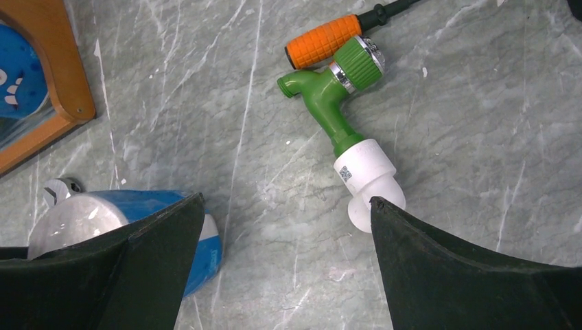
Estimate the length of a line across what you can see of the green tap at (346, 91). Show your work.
Real size ≈ 6.5 cm
Edges: (312, 115), (383, 66)
Apparent size = √((383 − 312)² + (115 − 66)²) = 86 px
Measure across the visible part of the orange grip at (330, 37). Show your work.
Real size ≈ 6.3 cm
Edges: (289, 59), (359, 23)
Apparent size = √((359 − 289)² + (59 − 23)²) = 79 px
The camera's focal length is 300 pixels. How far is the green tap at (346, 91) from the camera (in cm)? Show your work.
Distance = focal length × real size / apparent size = 300 × 6.5 / 86 = 22.7 cm
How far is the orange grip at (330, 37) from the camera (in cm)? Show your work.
Distance = focal length × real size / apparent size = 300 × 6.3 / 79 = 23.9 cm
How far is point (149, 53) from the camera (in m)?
0.331
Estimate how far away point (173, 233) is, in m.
0.114
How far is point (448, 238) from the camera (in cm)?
9.0
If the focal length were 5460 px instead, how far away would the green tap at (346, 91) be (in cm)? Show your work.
Distance = focal length × real size / apparent size = 5460 × 6.5 / 86 = 412.7 cm
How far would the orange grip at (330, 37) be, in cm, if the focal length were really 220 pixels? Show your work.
Distance = focal length × real size / apparent size = 220 × 6.3 / 79 = 17.5 cm
